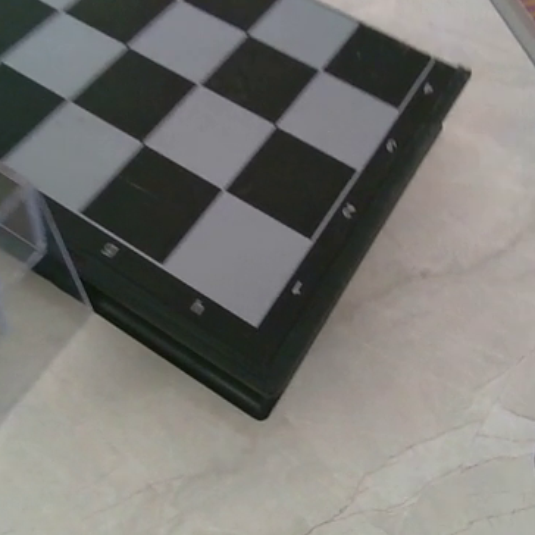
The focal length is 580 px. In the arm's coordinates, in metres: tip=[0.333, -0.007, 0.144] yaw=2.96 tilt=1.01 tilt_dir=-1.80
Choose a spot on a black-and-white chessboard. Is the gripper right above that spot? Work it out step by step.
Black-and-white chessboard: pixel (222, 137)
Where the gripper would land: (230, 519)
Offset right in the picture ≈ -0.007 m
Offset up in the picture ≈ 0.139 m
Picture right, in the arm's axes = (cos(yaw), sin(yaw)) = (cos(2.96), sin(2.96)) = (-0.984, 0.181)
Picture up, in the arm's axes = (-sin(yaw), cos(yaw)) = (-0.181, -0.984)
Move = offset right × picture right + offset up × picture up = -0.007 × (-0.984, 0.181) + 0.139 × (-0.181, -0.984) = (-0.018, -0.138) m
New position = tip + move = (0.333, -0.007) + (-0.018, -0.138) = (0.315, -0.145) m
Length of the move = √((-0.018)² + (-0.138)²) = 0.139 m
Lined up (within 0.02 m)? 0.139 ≥ 0.02, so no
